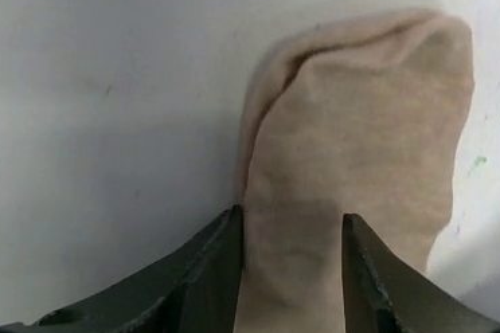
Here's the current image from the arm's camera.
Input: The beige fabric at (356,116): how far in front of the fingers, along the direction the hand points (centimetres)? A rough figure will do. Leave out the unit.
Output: 3
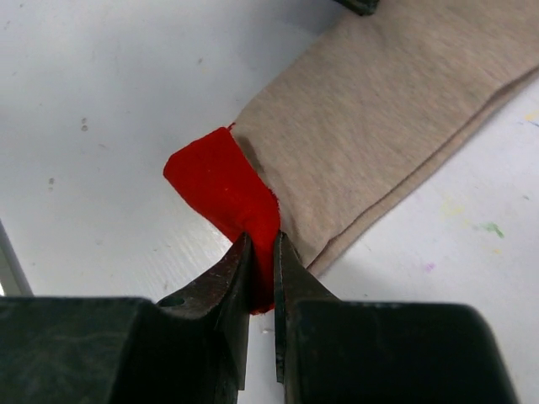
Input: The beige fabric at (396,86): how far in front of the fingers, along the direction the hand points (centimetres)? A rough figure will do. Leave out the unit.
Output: 6
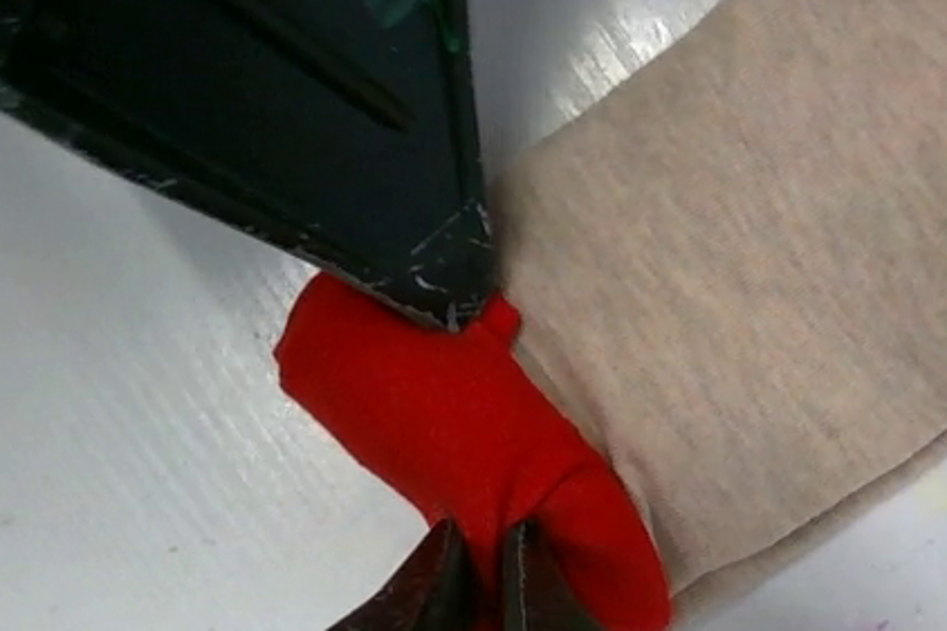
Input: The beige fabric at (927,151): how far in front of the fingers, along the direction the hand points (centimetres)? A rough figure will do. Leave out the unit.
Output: 5
